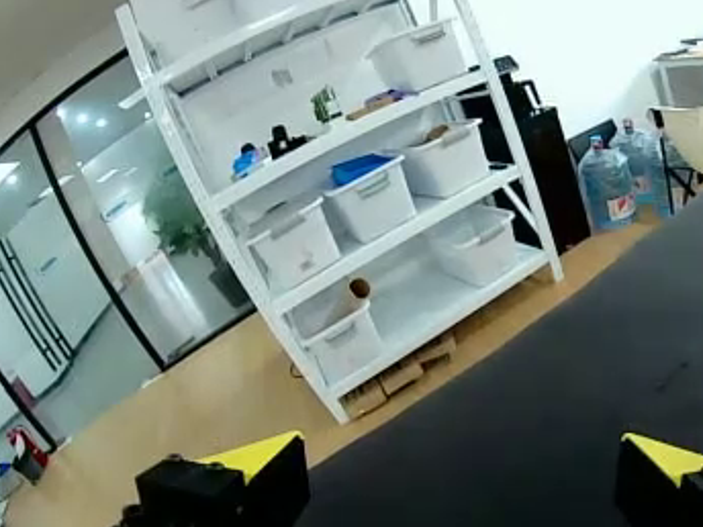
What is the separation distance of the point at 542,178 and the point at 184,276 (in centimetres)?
241.9

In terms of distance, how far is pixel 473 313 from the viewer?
1.79 metres

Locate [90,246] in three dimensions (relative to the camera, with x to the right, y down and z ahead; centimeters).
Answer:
(-187.2, -13.9, 264.3)

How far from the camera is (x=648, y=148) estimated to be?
64.52 inches

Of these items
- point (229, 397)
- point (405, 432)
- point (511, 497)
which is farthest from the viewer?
point (229, 397)

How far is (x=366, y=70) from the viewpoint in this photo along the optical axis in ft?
5.77

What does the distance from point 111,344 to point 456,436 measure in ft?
10.79

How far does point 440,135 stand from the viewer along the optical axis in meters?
1.57

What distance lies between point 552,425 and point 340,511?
0.687 feet

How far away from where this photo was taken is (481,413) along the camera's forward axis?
37.6cm

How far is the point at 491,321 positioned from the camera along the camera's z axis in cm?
168.2

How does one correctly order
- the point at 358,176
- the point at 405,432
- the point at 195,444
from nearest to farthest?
1. the point at 405,432
2. the point at 358,176
3. the point at 195,444

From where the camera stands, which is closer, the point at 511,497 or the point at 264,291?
the point at 511,497

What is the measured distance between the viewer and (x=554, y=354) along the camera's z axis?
0.39m

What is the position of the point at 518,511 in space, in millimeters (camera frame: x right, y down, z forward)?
(115, 188, 266)

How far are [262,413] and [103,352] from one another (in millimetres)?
1880

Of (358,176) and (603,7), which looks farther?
(603,7)

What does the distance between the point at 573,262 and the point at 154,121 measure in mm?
2648

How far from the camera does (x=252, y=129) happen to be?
1.72m

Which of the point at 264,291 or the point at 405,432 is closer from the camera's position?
the point at 405,432

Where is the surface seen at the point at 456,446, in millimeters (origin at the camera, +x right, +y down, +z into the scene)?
(89, 166, 355)

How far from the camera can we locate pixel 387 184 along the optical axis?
145.3cm

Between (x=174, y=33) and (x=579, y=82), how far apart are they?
2.06m
